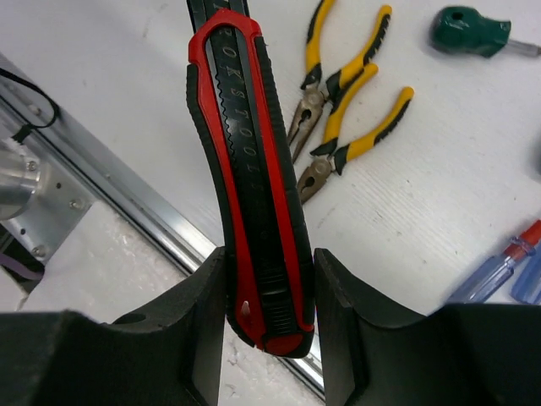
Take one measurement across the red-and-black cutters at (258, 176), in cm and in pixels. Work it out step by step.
True span ≈ 3.1 cm
Edge pixels: (214, 184), (293, 170)
Span in pixels = √((293 - 214)² + (184 - 170)²) = 80 px
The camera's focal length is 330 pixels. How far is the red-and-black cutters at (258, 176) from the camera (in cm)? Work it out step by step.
Distance = focal length · true span / span in pixels = 330 · 3.1 / 80 = 12.8 cm
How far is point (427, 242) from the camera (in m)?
0.284
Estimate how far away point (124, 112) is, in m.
0.337
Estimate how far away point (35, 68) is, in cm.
35.7
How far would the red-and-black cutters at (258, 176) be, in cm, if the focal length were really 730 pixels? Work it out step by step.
Distance = focal length · true span / span in pixels = 730 · 3.1 / 80 = 28.3 cm
